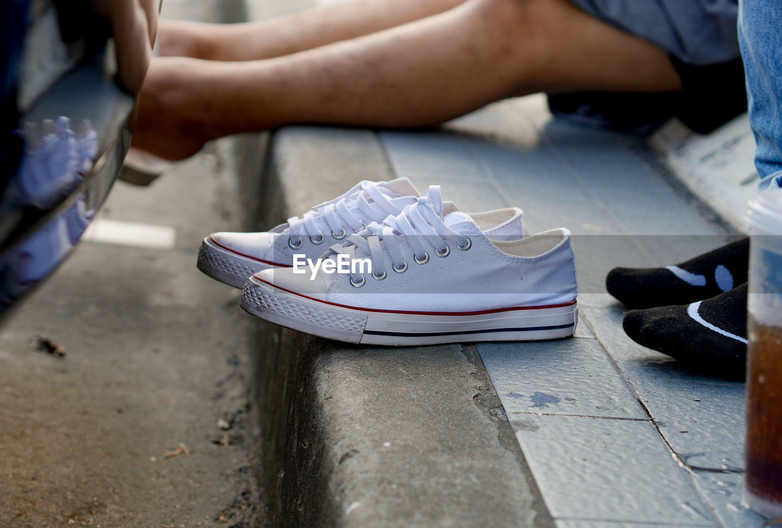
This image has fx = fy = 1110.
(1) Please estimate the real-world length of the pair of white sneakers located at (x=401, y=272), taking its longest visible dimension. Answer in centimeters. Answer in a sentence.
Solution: Physically, the pair of white sneakers located at (x=401, y=272) is about 30.3 centimeters in length.
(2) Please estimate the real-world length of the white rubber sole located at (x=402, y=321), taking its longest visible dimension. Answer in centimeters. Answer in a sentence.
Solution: Physically, the white rubber sole located at (x=402, y=321) is about 26.3 centimeters in length.
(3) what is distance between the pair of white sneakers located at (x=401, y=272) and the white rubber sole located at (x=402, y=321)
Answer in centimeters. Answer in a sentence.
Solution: In the real scene, the pair of white sneakers located at (x=401, y=272) and the white rubber sole located at (x=402, y=321) are separated by 3.9 centimeters, point to point.
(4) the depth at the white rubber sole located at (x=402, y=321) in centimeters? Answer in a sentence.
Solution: Looking through the camera, the white rubber sole located at (x=402, y=321) is about 87.4 centimeters away.
